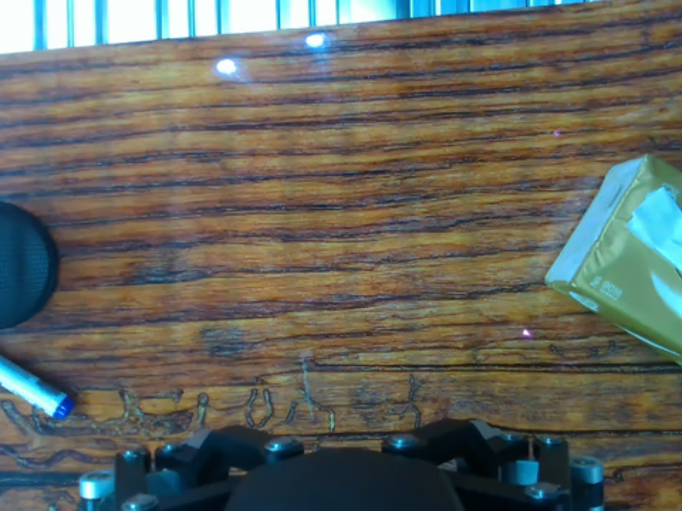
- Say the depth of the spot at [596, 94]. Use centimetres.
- ~42.3 centimetres
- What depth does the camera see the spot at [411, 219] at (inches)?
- ~16.7 inches
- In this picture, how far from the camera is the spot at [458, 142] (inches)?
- ~16.7 inches
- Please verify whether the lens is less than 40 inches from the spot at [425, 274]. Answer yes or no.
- yes
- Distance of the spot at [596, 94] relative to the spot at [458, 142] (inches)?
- ~3.8 inches
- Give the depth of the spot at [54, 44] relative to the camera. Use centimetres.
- ~42.5 centimetres
